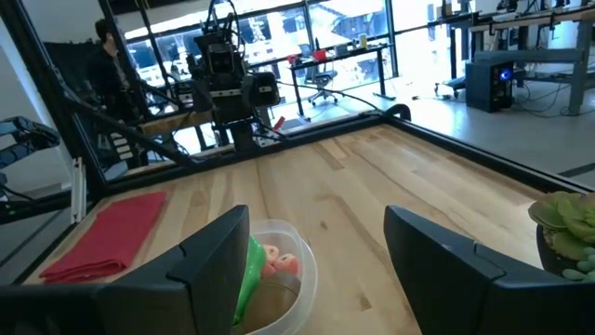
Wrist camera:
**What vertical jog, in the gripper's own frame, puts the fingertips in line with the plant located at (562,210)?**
Shift 2.4 inches down.

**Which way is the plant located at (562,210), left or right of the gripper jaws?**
Right, as far as I can tell.

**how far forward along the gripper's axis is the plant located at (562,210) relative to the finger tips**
About 4.4 inches.

